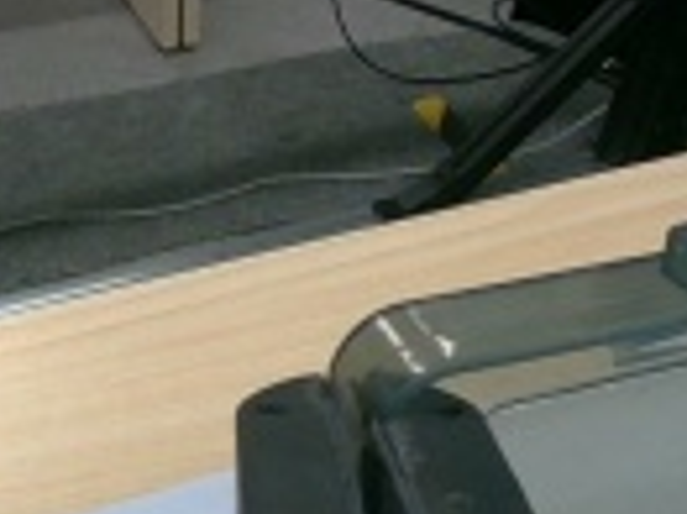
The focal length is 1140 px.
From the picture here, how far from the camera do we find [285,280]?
0.386m

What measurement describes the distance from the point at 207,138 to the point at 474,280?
1.241 meters

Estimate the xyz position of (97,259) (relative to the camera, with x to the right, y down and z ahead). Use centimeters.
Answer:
(-30.5, 0.4, 139.3)

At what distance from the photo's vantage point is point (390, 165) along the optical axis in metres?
1.602

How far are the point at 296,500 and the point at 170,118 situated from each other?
1578 millimetres

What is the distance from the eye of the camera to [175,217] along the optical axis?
4.813 feet

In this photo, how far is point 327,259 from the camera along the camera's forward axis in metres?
0.397

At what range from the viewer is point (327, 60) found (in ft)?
5.878

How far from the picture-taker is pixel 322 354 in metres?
0.361

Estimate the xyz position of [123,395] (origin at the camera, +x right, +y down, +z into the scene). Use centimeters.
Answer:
(-6.7, 4.2, 33.8)

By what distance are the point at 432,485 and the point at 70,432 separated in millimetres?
254

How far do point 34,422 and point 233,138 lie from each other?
1.304m

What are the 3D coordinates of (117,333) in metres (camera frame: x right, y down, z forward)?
(-0.072, 0.024, 0.357)

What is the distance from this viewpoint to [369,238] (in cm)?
40.8

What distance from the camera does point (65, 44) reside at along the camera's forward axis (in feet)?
5.767

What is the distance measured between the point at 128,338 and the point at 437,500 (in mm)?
280

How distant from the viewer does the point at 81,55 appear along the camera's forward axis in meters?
1.736

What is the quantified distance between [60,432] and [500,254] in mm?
169
